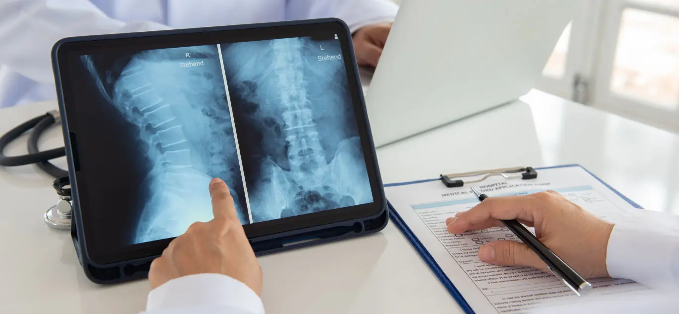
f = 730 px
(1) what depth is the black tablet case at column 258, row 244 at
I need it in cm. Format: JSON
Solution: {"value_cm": 65.5}
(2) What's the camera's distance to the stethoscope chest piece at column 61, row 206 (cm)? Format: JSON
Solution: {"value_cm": 69.6}
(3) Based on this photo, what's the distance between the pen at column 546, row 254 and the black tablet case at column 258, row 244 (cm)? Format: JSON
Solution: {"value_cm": 25.1}
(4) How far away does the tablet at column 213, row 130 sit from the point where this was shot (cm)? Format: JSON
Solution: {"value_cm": 66.4}
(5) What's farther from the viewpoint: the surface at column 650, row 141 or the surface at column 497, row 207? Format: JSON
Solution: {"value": "surface at column 650, row 141"}
